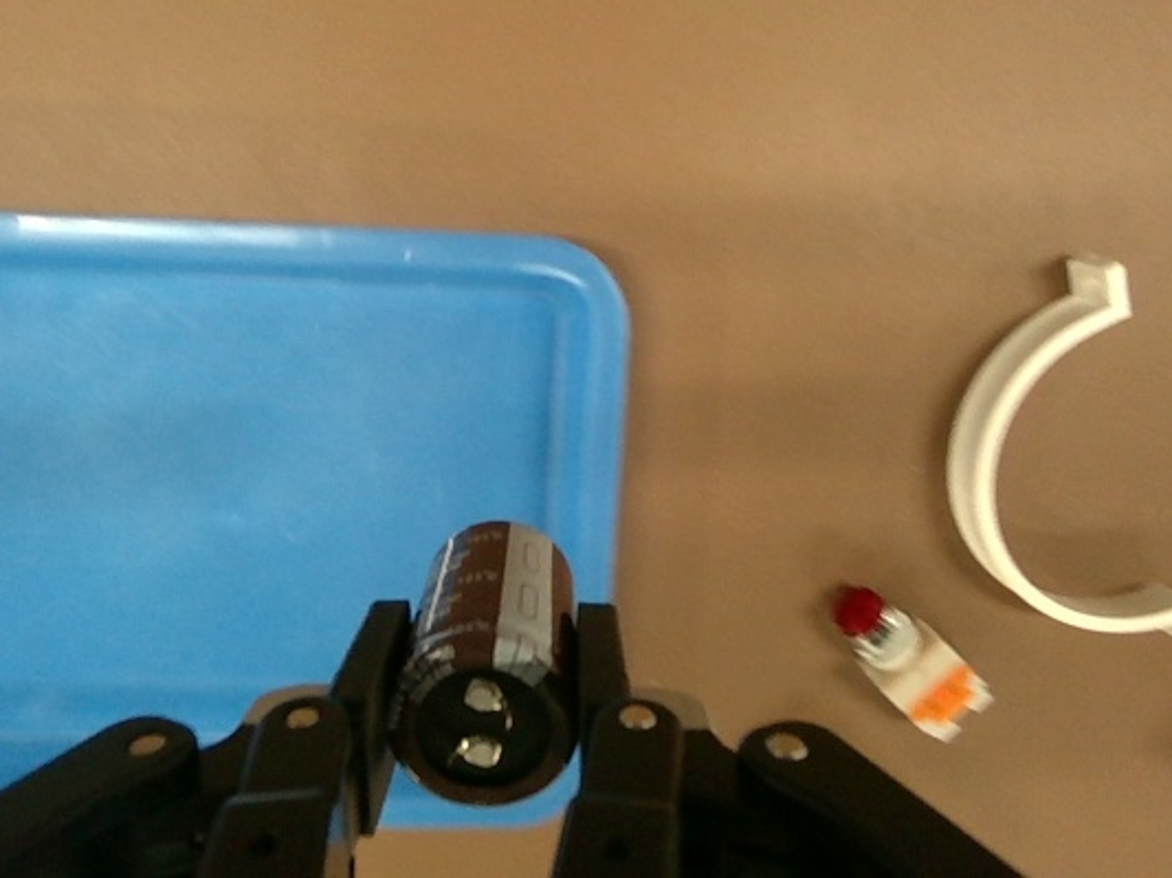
[request] What's the span of the capacitor near (484, 703) along its longest direction? In cm, please. Roughly is fine.
[reply] 5
[request] If I'm looking through this camera, how far away is the capacitor near (484, 703)? In cm, please. Roughly is fine.
[reply] 13
